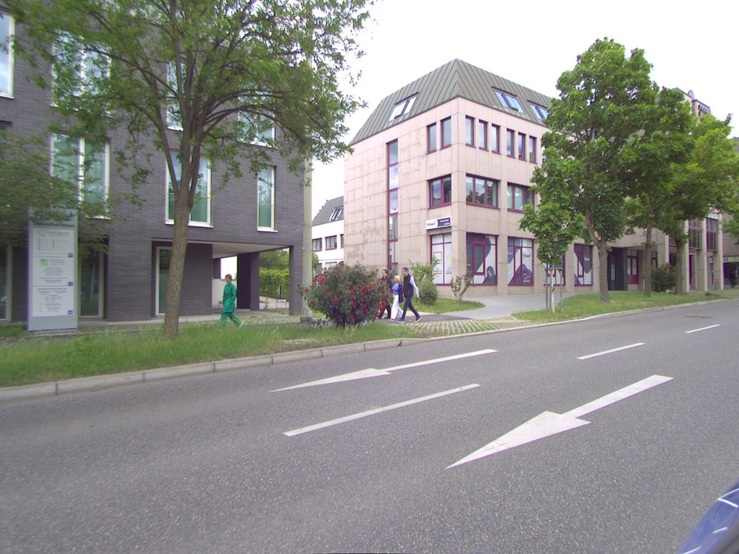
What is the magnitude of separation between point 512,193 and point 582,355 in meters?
22.5

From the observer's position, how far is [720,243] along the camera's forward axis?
40.9 meters

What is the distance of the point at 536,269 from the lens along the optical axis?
30.4 meters

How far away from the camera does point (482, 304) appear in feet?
68.9

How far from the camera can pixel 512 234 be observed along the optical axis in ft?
95.0

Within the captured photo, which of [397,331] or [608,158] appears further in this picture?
[608,158]

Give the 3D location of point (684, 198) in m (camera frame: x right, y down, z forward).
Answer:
(19.27, -4.61, 28.18)

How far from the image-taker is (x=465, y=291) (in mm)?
22030

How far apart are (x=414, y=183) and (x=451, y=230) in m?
4.24

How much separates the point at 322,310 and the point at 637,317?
35.8 feet

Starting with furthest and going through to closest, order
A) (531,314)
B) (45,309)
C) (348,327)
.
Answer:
(531,314) > (45,309) > (348,327)

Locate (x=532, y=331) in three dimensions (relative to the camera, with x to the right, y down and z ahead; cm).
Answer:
(411, 132, 1162)

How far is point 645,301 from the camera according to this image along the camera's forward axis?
19.9m

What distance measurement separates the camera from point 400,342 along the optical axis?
9524 millimetres

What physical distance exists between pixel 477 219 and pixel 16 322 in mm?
21950

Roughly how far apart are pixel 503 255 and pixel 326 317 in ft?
63.3

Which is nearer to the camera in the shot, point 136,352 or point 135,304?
point 136,352

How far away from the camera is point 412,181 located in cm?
2915

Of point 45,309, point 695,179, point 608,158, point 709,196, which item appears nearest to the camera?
point 45,309

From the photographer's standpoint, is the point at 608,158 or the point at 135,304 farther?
the point at 608,158

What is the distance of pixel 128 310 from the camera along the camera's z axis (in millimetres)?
15954

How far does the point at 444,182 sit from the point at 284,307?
38.3 ft

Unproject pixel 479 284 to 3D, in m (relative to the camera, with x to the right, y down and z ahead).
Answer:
(6.55, 0.42, 27.30)
